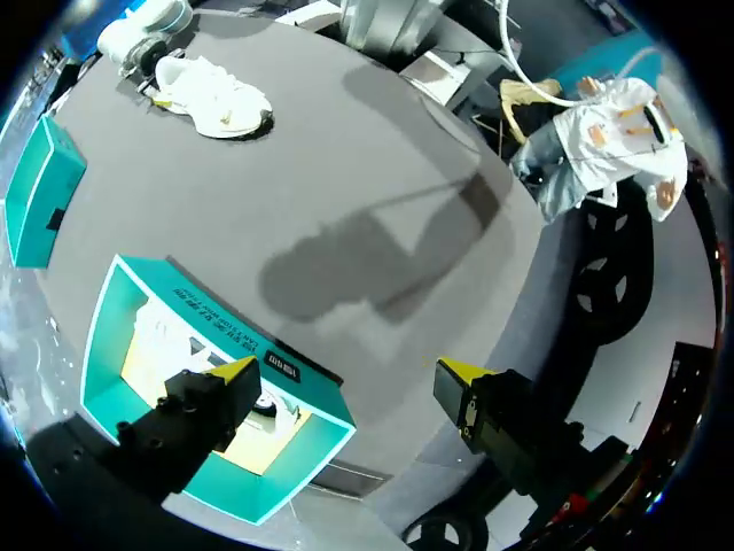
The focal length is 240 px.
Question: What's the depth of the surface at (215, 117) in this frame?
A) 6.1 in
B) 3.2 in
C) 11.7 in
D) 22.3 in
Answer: C)

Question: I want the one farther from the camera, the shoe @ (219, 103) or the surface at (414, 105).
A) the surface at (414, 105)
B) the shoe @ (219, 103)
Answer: A)

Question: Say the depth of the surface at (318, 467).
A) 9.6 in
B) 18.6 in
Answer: A)

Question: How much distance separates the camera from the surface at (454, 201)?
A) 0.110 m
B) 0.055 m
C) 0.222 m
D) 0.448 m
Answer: D)

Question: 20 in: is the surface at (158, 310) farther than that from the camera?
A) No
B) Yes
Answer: A)

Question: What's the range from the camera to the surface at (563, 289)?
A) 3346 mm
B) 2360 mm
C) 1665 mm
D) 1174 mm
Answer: C)

